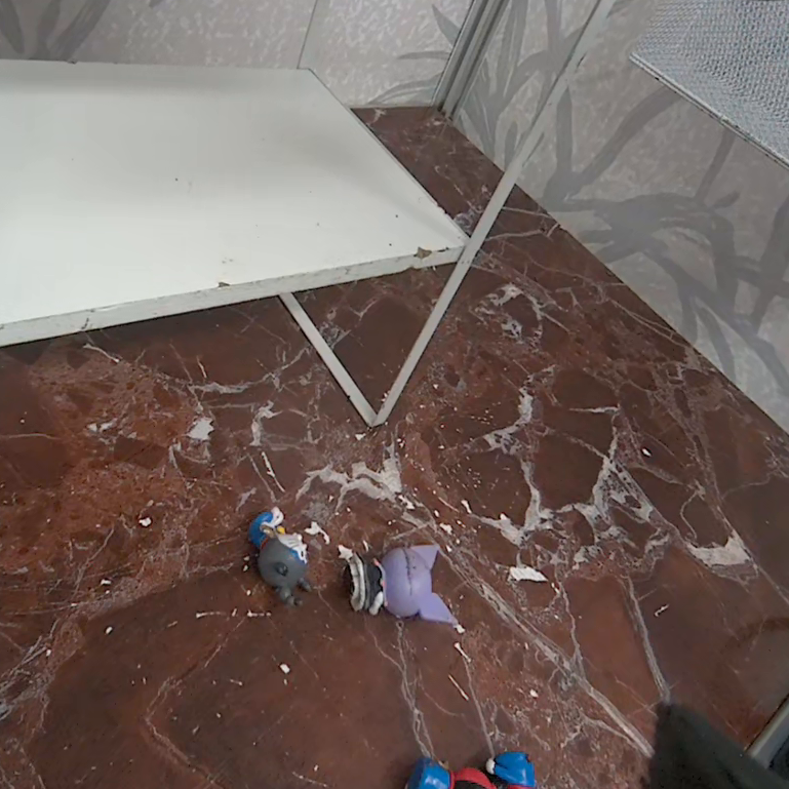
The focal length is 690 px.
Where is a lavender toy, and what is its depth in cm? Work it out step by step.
Location: (389, 584)
Opposite edges: (351, 594), (430, 584)
Size in the image = √((430 - 351)² + (594 - 584)²) = 80 px
True size ≈ 4.7 cm
Distance = focal length × true size / size in the image = 690 × 4.7 / 80 = 40.5 cm
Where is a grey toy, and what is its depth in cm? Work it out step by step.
Location: (279, 550)
Opposite edges: (253, 520), (304, 589)
Size in the image = √((304 - 253)² + (589 - 520)²) = 86 px
True size ≈ 4.8 cm
Distance = focal length × true size / size in the image = 690 × 4.8 / 86 = 38.5 cm
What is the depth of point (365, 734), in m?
0.37
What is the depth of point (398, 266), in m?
0.39
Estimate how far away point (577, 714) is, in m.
0.42
